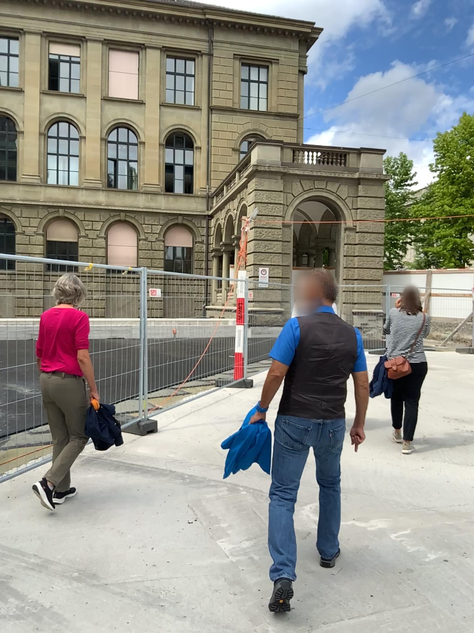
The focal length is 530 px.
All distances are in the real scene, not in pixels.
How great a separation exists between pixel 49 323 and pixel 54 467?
1082mm

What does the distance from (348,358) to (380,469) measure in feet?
7.67

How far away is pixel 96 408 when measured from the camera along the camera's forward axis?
404 cm

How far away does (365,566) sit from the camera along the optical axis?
309 cm

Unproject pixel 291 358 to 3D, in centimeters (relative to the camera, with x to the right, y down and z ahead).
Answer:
(29, 23, 283)

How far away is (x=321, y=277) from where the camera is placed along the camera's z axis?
2957 millimetres

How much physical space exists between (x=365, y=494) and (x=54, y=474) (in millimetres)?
2411

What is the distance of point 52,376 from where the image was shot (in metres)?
4.02

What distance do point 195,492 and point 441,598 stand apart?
6.76 ft

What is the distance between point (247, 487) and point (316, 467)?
1.53m

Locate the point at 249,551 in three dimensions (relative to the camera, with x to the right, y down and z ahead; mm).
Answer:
(71, 1476, 3295)

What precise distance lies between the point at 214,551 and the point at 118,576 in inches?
23.8

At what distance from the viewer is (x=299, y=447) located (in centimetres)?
281

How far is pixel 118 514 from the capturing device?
3.87m

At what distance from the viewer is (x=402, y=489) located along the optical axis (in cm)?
427

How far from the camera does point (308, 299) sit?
293cm

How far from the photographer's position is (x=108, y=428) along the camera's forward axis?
4.02 m

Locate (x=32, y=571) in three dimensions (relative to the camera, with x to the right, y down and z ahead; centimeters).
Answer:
(-121, 150, 310)
